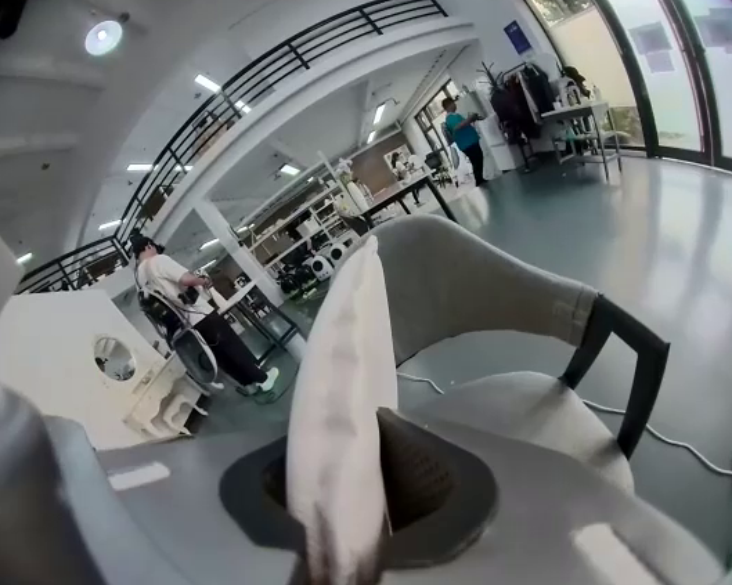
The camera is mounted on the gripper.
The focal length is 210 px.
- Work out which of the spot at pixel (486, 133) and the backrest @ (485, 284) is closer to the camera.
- The backrest @ (485, 284)
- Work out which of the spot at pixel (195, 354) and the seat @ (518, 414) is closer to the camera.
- The seat @ (518, 414)
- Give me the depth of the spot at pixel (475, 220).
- 222.2 cm
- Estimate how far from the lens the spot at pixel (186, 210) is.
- 283.2 cm
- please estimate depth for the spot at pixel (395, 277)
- 39.8 cm
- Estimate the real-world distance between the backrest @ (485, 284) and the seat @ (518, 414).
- 23.7 cm
